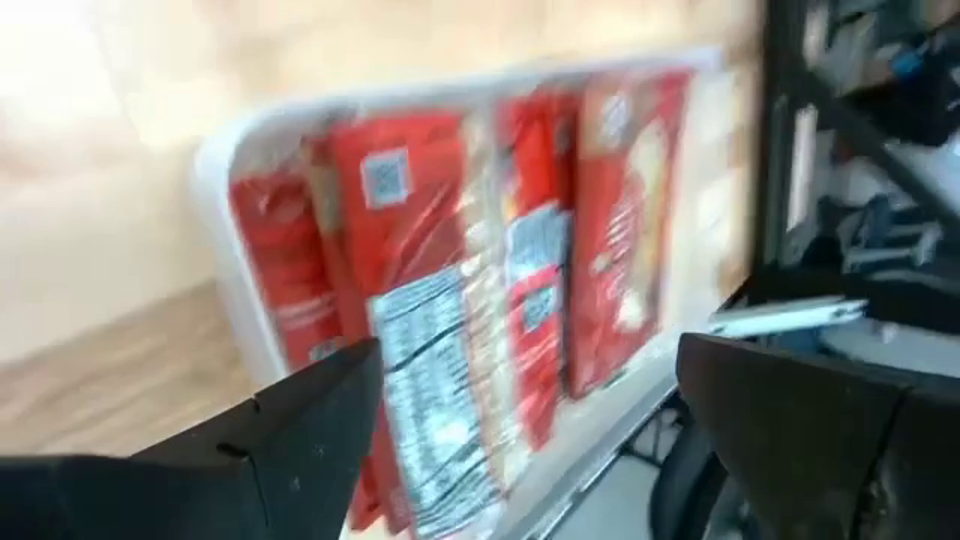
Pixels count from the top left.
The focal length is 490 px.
Operator: Lateral offset, tool tip to the narrow red popcorn packet near <635, 102>? Roughly is fine.
Robot: Probably 57 millimeters to the right.
Operator: How far does the hand need to go straight ahead to be even with the narrow red popcorn packet near <635, 102>? Roughly is fine.
Robot: I'd say 132 millimeters.
